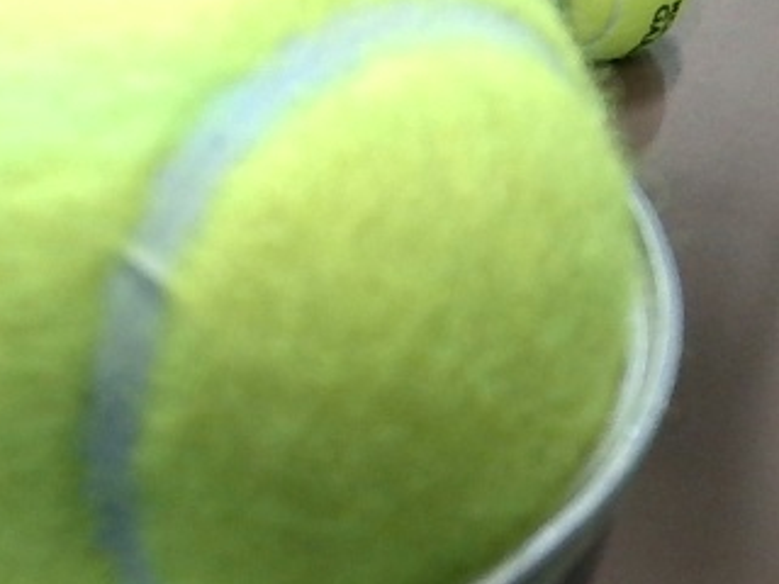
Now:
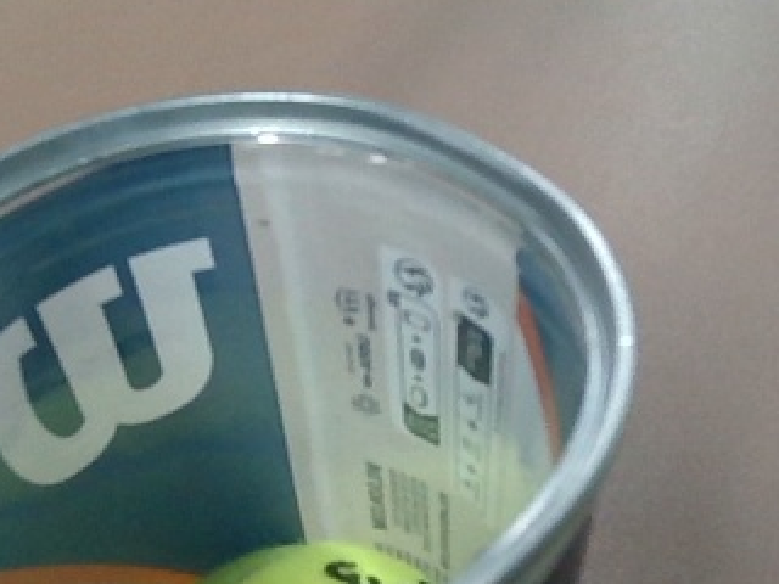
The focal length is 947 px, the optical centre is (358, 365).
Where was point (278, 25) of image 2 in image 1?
out of view
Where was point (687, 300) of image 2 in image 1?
[717, 258]
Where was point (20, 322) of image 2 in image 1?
moved
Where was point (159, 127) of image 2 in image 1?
moved
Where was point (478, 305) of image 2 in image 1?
moved
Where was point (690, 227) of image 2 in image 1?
[720, 183]
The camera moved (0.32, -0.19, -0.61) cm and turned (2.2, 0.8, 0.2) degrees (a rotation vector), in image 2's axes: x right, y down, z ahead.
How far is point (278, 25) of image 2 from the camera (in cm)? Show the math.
In image 1: out of view, so can't triangulate
Estimated depth ≈ 52.3 cm
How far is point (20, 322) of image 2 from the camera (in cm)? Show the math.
In image 1: it moved, so can't triangulate
Estimated depth ≈ 14.3 cm
